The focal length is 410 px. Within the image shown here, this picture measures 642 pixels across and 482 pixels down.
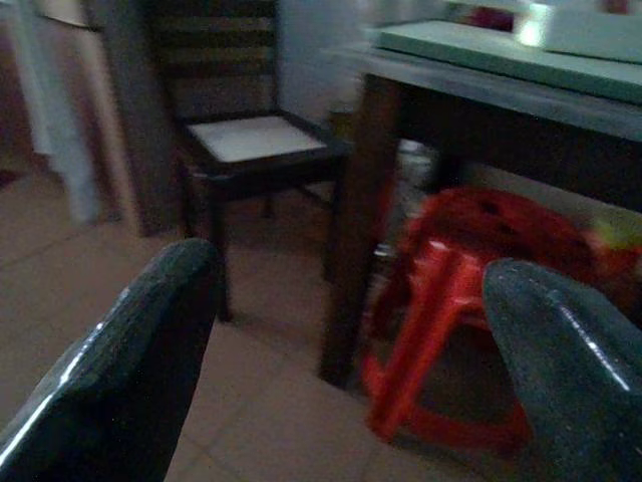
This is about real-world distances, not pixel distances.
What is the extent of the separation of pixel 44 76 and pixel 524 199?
1217mm

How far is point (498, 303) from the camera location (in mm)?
95

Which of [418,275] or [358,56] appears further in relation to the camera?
[418,275]

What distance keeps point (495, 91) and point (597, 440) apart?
0.459 meters

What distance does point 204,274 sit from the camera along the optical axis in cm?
8.7

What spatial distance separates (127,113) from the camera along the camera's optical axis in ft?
3.615

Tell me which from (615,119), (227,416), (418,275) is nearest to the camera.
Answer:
(615,119)

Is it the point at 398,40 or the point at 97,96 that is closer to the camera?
the point at 398,40

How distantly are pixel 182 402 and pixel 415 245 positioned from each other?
69.1 centimetres

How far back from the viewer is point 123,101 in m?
1.080

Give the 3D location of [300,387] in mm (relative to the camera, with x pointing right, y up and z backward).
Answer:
(-61, -341, -946)

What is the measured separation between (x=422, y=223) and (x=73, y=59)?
99.4cm

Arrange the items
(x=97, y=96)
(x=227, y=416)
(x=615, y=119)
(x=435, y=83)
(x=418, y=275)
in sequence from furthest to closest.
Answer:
(x=97, y=96) → (x=227, y=416) → (x=418, y=275) → (x=435, y=83) → (x=615, y=119)

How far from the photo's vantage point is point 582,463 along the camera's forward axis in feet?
0.224

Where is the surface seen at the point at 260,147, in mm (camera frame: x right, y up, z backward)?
(-159, 221, -980)

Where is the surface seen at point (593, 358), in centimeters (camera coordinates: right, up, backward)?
(4.3, -1.9, -6.5)

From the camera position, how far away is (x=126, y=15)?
3.238 ft

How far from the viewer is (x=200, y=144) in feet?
3.159

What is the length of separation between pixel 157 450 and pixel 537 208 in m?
0.843

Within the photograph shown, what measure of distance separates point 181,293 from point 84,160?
138.8cm

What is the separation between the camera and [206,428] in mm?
856

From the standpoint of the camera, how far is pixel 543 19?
548 mm

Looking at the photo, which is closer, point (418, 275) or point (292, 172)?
point (418, 275)
